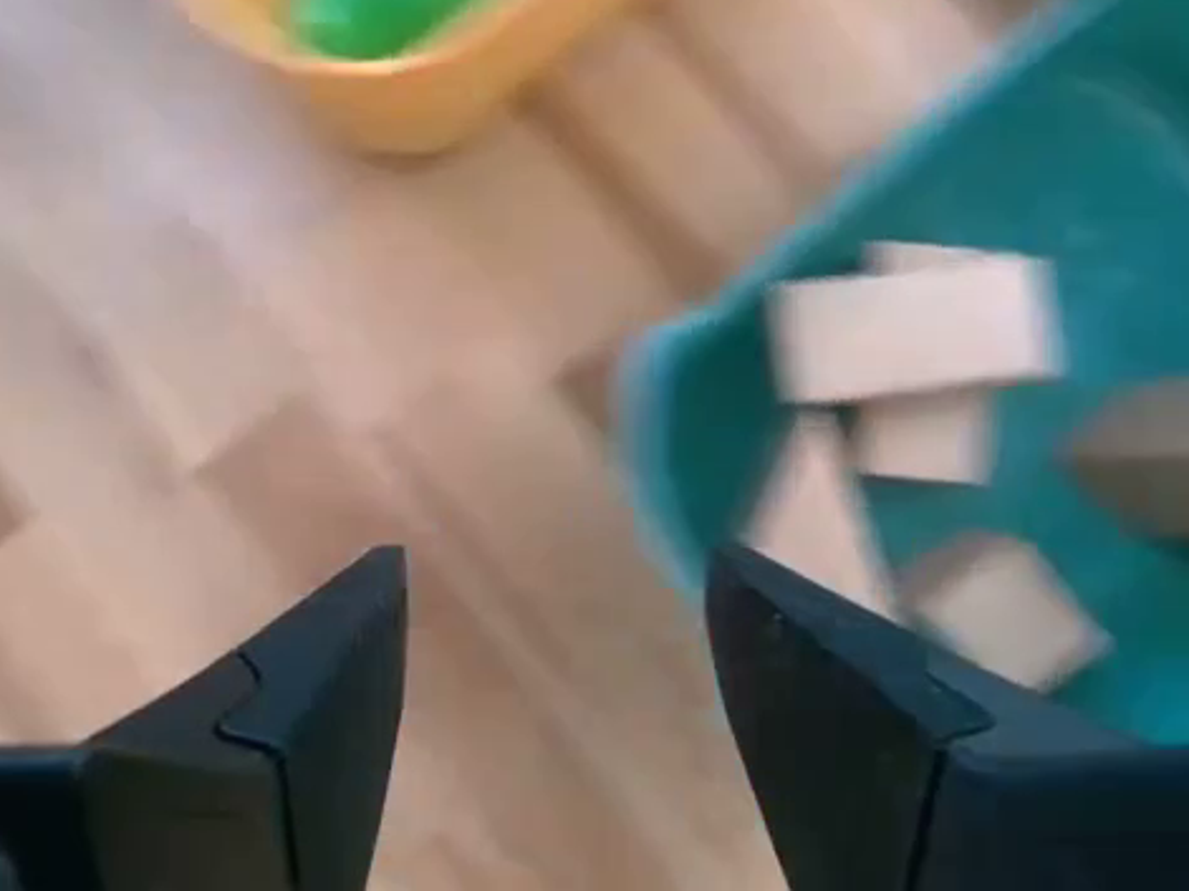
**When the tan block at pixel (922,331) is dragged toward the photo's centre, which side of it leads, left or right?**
left

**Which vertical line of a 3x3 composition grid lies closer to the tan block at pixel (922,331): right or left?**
right

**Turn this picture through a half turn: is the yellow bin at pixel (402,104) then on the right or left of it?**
right

